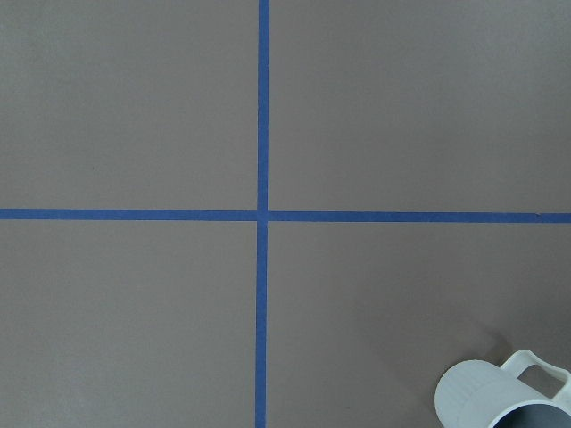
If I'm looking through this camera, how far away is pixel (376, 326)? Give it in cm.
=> 39.3 cm
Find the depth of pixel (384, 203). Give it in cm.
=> 39.3 cm
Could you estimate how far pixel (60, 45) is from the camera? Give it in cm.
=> 37.9 cm
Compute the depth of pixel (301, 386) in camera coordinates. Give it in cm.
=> 39.1 cm
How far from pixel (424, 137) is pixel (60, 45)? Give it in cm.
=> 34.8 cm
